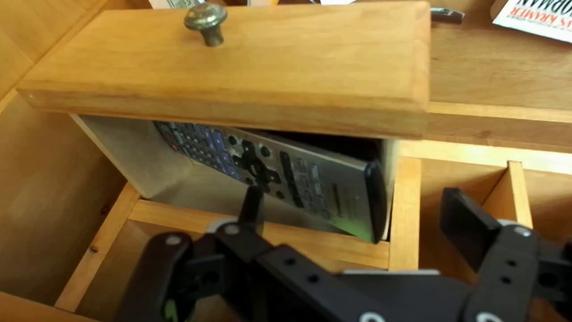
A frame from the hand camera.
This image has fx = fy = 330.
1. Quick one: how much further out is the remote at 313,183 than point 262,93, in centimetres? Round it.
3
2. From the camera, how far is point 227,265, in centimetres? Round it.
11
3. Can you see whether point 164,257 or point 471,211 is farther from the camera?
point 471,211
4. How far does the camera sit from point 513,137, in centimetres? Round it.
38
